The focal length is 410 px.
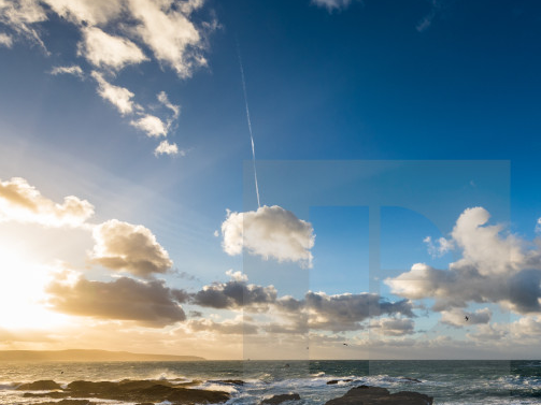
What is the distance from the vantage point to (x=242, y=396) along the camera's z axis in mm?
51676

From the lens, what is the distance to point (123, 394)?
172ft

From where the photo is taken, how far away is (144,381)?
68300 millimetres

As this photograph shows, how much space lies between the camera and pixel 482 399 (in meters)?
37.3

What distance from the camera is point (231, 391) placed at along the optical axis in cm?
5803

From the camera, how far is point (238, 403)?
4591 cm

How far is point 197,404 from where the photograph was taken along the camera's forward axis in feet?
140

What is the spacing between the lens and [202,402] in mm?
45006
